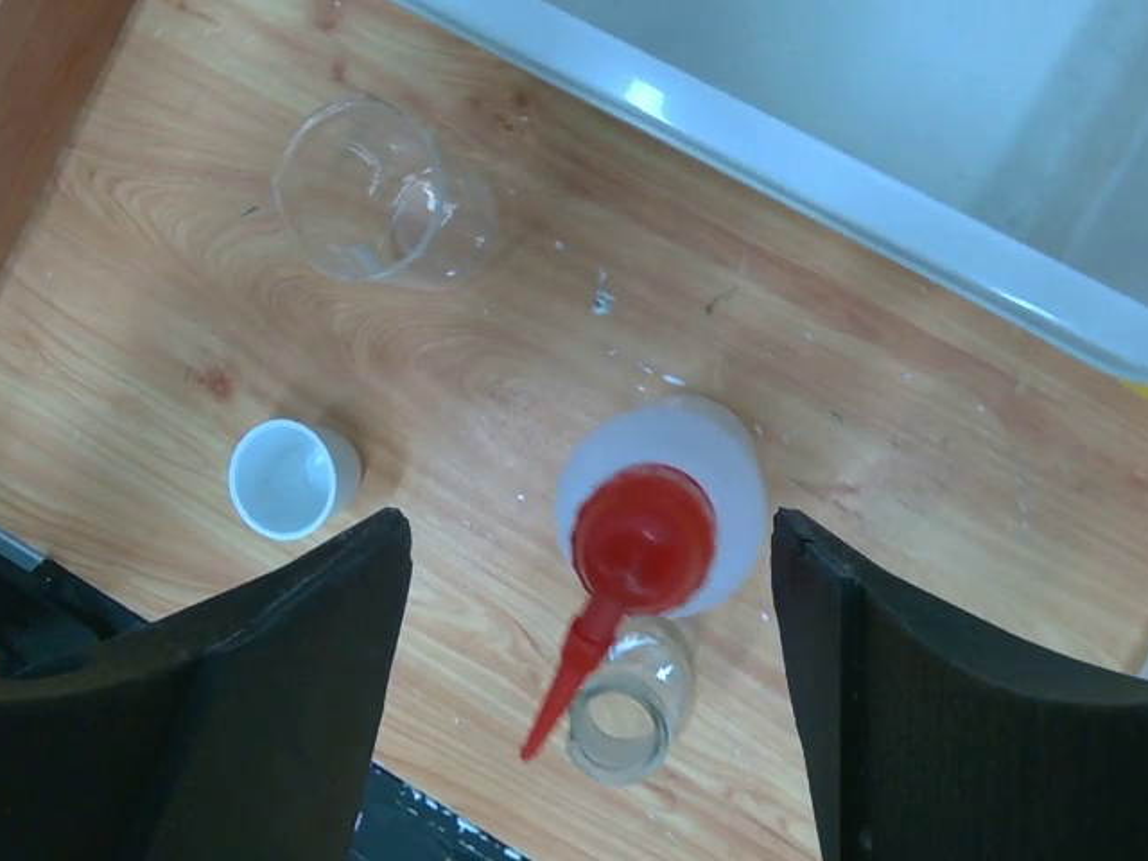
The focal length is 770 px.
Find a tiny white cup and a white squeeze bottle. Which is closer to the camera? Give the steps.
Tiny white cup: pixel (296, 467), depth ≈ 31.0 cm
White squeeze bottle: pixel (662, 506), depth ≈ 16.7 cm
Compare the depths: 16.7 < 31.0
Answer: white squeeze bottle
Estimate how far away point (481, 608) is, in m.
0.325
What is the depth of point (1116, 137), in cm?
24.5
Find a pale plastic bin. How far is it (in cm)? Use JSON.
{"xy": [1105, 156], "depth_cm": 24.5}
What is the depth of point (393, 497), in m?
0.326
